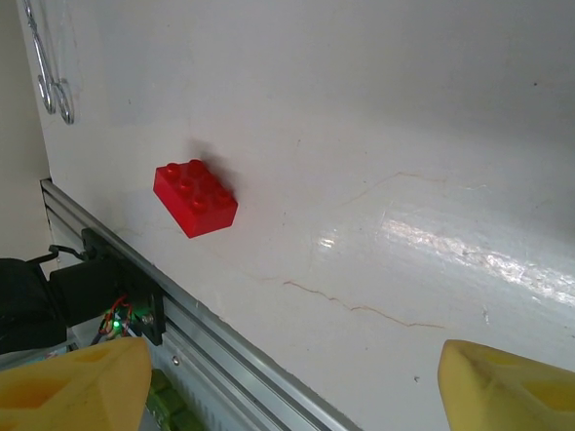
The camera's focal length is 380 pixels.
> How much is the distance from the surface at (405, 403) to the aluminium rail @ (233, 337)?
0.15m
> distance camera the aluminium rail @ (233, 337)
0.29m
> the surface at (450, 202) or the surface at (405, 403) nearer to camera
the surface at (450, 202)
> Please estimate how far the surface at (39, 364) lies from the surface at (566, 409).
0.10m
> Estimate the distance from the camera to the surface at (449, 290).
0.15m
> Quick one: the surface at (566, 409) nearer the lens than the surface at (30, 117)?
yes
